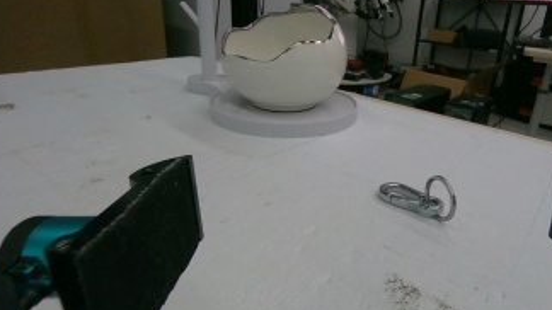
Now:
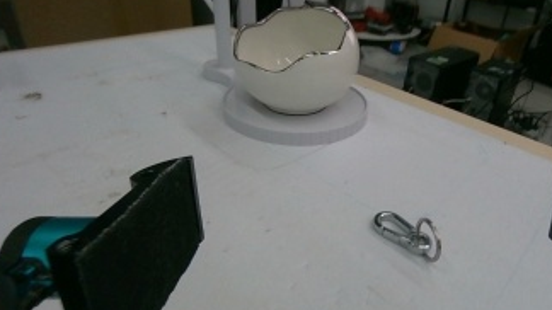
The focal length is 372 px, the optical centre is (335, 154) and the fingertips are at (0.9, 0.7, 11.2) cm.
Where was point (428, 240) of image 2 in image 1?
[439, 202]
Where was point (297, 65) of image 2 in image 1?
[287, 54]
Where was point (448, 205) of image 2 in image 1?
[453, 177]
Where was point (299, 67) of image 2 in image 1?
[288, 56]
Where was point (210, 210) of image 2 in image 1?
[204, 190]
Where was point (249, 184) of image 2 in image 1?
[244, 168]
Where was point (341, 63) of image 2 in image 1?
[330, 56]
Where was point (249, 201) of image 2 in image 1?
[245, 182]
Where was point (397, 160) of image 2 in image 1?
[394, 146]
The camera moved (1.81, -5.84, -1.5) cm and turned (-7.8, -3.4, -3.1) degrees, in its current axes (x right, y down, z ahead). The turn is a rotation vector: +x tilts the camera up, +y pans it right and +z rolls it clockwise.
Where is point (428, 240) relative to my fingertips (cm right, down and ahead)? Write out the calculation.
Same point in image 1: (439, 202)
Lens distortion: small
Corrected for the turn = (439, 202) rotated by (7.8, 3.4, 3.1) degrees = (461, 158)
Shift in y = 158 - 240 = -82 px
Pixels from centre = 158 - 154 = 4 px
Depth = (focal length * move down - pixels from centre * move ahead) / shift = (372 * (-5.84) - 4 * (-1.5)) / (-82) = (-2172.48 - (-6)) / (-82) = -2166.48 / (-82) = 26.4 cm
Right of the camera = (x - centre x) * depth / focal length = (428 - 335) * 26.4 / 372 = 6.6 cm
Down from the camera = (y - centre y) * depth / focal length = (240 - 154) * 26.4 / 372 = 6.1 cm
From the fingertips = (right, down, depth) - fingertips = (6.6, 6.1, 26.4) - (0.9, 0.7, 11.2) = (5.7, 5.4, 15.2) cm
Would closing now pinch that exact spot? no
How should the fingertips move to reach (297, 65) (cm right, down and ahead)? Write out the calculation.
Same point in image 1: (287, 54)
Lens distortion: small
Corrected for the turn = (287, 54) rotated by (7.8, 3.4, 3.1) degrees = (315, -4)
Shift in y = -4 - 65 = -69 px
Pixels from centre = -4 - 154 = -158 px
Depth = (focal length * move down - pixels from centre * move ahead) / shift = (372 * (-5.84) - (-158) * (-1.5)) / (-69) = (-2172.48 - 237) / (-69) = -2409.48 / (-69) = 34.9 cm
Right of the camera = (x - centre x) * depth / focal length = (297 - 335) * 34.9 / 372 = -3.6 cm
Down from the camera = (y - centre y) * depth / focal length = (65 - 154) * 34.9 / 372 = -8.3 cm
From the fingertips = (right, down, depth) - fingertips = (-3.6, -8.3, 34.9) - (0.9, 0.7, 11.2) = (-4.5, -9.0, 23.7) cm
Would closing now pinch that exact spot? no
